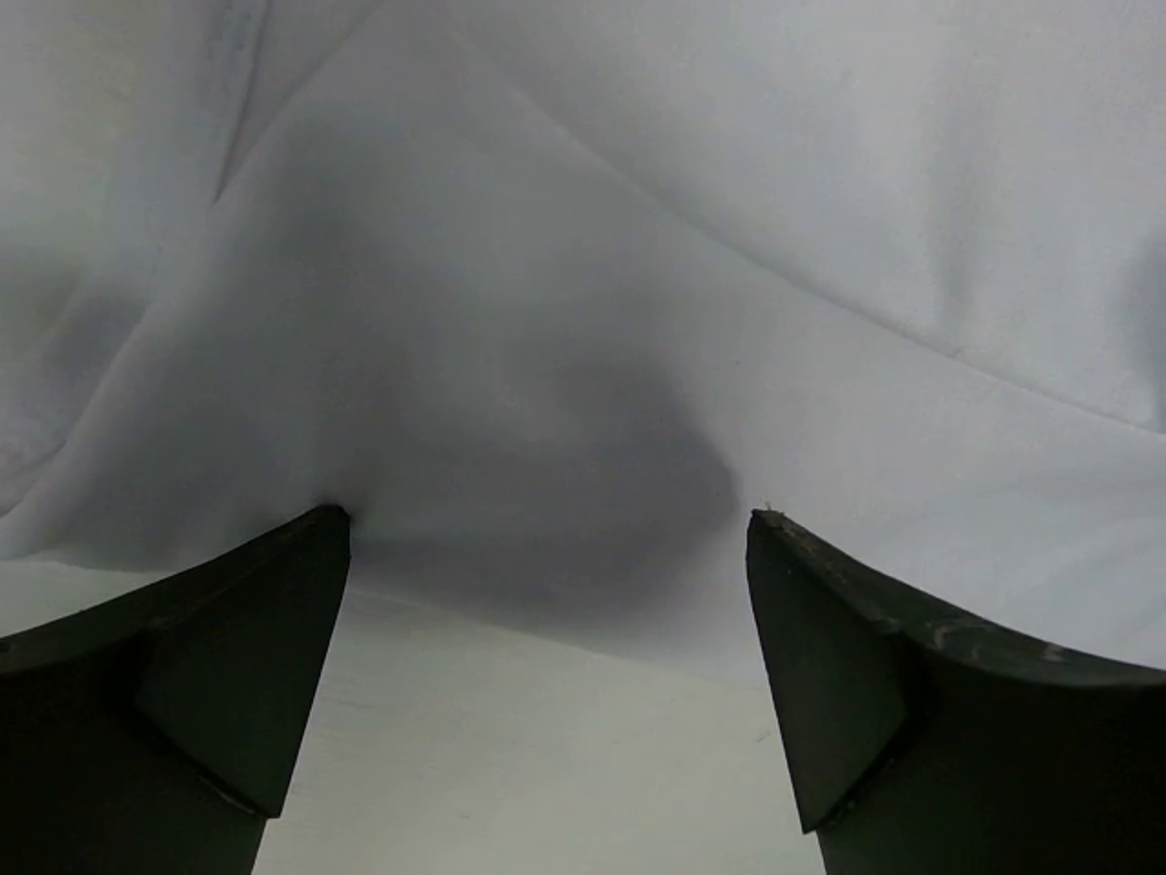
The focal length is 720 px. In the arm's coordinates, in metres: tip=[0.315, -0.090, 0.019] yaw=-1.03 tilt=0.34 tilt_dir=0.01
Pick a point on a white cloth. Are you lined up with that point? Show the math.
White cloth: at (543, 283)
Where the gripper would land: (538, 500)
Error right in the image ≈ 0.002 m
Error up in the image ≈ 0.050 m
Image right, in the arm's axes = (cos(yaw), sin(yaw)) = (cos(-1.03), sin(-1.03)) = (0.515, -0.857)
Image up, in the arm's axes = (-sin(yaw), cos(yaw)) = (0.857, 0.515)
Move = error right × image right + error up × image up = 0.002 × (0.515, -0.857) + 0.050 × (0.857, 0.515) = (0.044, 0.024) m
New position = tip + move = (0.315, -0.090) + (0.044, 0.024) = (0.359, -0.066) m
Length of the move = √(0.044² + 0.024²) = 0.050 m
Lined up (within 0.02 m)? 0.050 ≥ 0.02, so no
